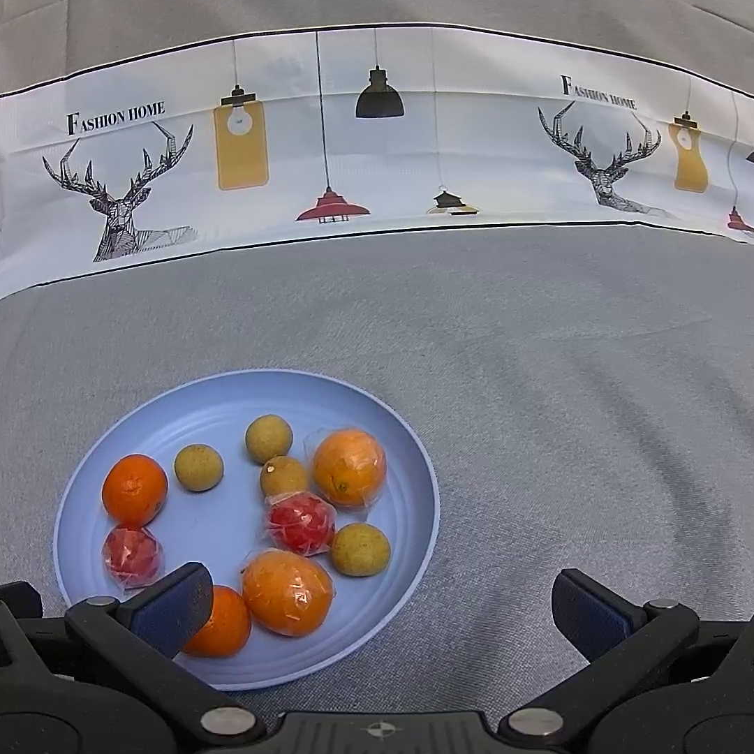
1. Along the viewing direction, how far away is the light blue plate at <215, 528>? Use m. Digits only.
0.261
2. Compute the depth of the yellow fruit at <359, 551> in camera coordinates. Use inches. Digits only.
9.3
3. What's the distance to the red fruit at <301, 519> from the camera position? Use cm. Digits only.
23.7
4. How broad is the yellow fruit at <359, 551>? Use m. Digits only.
0.027
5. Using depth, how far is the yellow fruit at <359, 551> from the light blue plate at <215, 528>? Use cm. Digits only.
8.1
